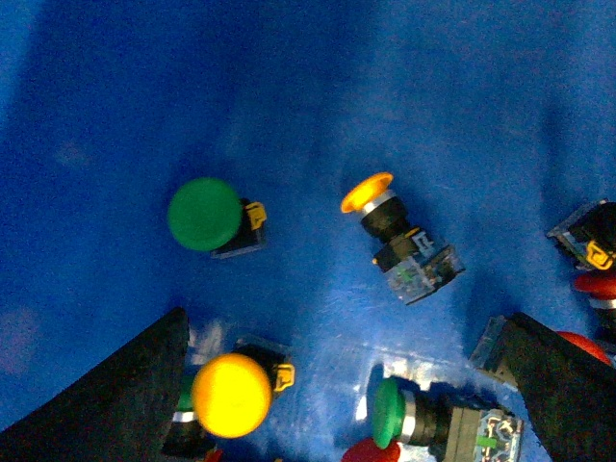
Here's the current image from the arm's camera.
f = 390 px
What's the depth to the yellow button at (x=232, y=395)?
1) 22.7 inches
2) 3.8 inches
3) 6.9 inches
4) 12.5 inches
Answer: 3
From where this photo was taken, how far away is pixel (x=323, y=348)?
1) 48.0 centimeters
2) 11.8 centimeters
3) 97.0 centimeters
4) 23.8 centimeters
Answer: 4
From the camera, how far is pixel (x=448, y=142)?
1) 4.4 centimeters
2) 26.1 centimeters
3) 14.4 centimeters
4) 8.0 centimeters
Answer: 2
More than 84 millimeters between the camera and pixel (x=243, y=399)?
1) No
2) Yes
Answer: 2
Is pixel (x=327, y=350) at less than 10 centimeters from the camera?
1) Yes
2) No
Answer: 2
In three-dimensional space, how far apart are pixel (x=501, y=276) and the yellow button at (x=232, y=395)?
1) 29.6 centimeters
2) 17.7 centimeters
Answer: 2
